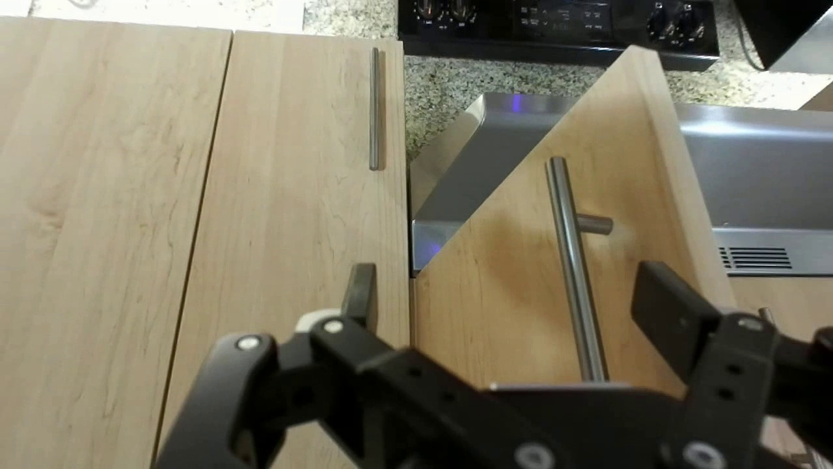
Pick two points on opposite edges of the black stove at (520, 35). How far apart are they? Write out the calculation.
Real span ≈ 76.5 cm
Edge pixels: (399, 35), (716, 35)
Span in pixels = 716 - 399 = 317 px
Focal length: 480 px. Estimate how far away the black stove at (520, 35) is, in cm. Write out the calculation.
Distance from the camera = focal length · real span / span in pixels = 480 · 76.5 / 317 = 115.8 cm
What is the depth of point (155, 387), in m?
0.489
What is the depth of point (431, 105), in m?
1.065
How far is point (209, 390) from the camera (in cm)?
9.2
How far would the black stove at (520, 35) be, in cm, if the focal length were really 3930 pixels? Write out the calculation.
Distance from the camera = focal length · real span / span in pixels = 3930 · 76.5 / 317 = 948.4 cm
